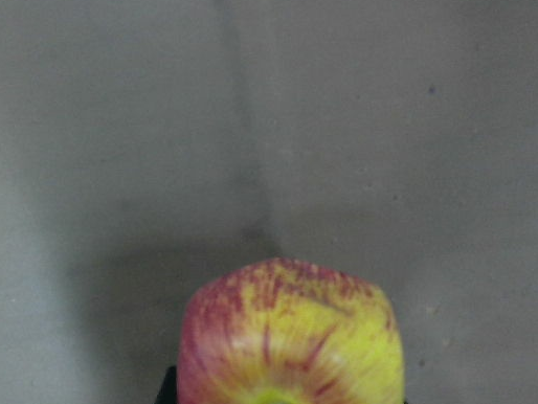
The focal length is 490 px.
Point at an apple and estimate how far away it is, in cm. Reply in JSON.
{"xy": [290, 360], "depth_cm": 11.9}
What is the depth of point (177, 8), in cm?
15.5
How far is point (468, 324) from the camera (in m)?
0.170
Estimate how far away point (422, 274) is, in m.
0.168
